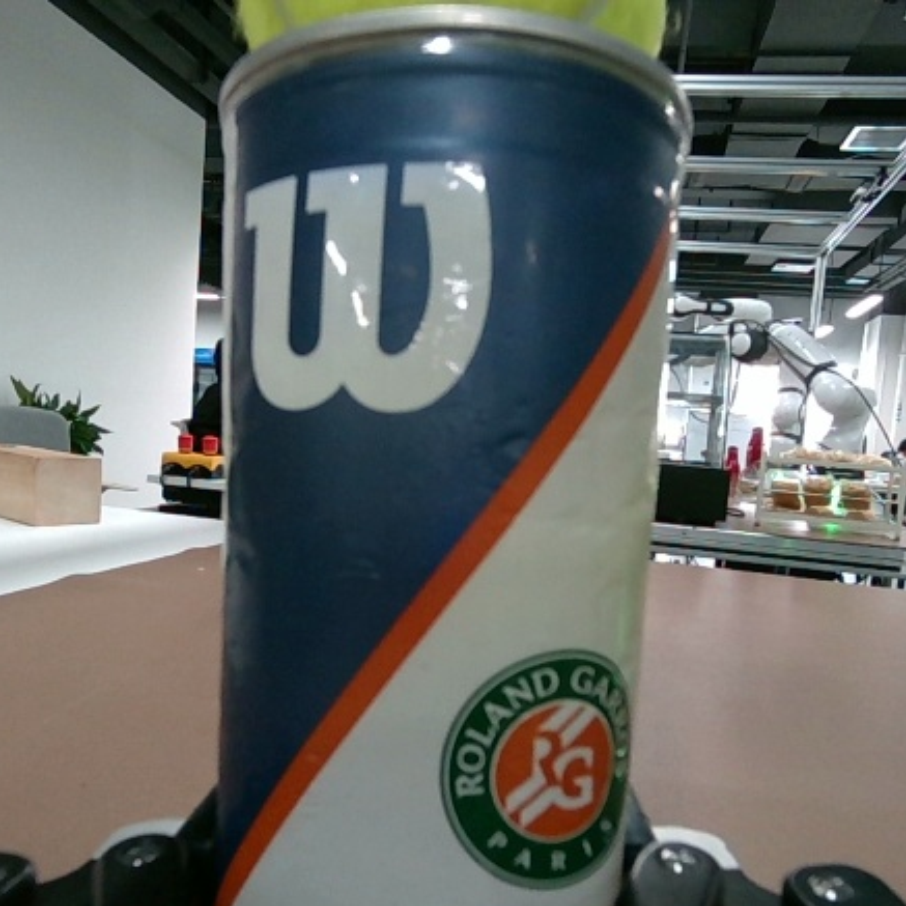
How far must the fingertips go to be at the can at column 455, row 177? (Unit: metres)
0.124
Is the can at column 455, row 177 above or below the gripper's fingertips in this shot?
above
